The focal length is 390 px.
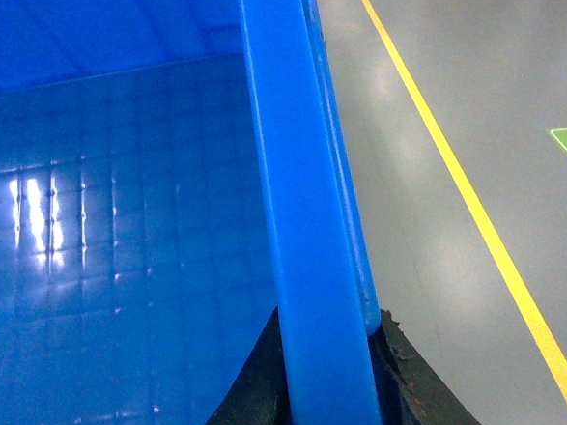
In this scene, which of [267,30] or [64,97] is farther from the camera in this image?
[64,97]

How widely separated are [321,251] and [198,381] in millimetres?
179

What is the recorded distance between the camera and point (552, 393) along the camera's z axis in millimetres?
1078

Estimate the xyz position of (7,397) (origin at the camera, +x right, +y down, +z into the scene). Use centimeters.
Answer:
(-16.6, 11.2, 23.1)

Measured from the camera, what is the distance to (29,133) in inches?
10.92

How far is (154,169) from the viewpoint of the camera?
0.261 m

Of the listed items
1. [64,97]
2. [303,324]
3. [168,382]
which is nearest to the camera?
[303,324]

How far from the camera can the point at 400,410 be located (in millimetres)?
71

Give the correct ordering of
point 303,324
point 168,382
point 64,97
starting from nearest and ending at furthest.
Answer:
point 303,324 → point 168,382 → point 64,97

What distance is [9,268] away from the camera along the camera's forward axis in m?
0.250

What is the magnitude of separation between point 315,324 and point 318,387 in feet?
0.035

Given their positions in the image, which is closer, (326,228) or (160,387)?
(326,228)

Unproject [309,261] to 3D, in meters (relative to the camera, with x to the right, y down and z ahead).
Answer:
(0.005, 0.009, 0.072)

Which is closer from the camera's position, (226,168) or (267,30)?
(267,30)

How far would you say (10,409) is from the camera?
0.230 meters

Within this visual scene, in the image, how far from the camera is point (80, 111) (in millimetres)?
278

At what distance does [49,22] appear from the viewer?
240 millimetres

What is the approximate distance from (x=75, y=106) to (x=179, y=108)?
0.249 feet

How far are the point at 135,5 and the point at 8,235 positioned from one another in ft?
0.556

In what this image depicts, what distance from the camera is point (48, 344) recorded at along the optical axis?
0.230 meters

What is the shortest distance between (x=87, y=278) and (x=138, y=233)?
42mm

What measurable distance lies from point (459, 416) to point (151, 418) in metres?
0.215

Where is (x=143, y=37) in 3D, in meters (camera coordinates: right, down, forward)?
(-0.092, -0.116, 0.260)
